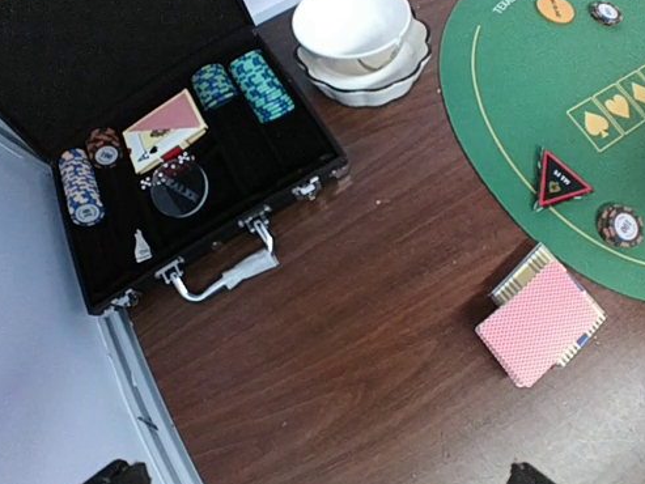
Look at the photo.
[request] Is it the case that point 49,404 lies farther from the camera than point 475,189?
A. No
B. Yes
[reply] A. No
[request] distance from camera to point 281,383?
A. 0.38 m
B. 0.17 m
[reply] A. 0.38 m
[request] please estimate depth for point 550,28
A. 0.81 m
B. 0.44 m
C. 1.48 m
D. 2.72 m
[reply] B. 0.44 m
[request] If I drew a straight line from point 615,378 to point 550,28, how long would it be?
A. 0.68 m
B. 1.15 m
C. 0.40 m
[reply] C. 0.40 m
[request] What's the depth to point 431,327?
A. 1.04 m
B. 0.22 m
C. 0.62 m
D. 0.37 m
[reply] D. 0.37 m
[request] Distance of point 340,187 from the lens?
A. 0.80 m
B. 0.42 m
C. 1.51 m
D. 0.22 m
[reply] B. 0.42 m
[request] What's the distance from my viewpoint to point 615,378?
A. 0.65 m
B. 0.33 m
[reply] B. 0.33 m
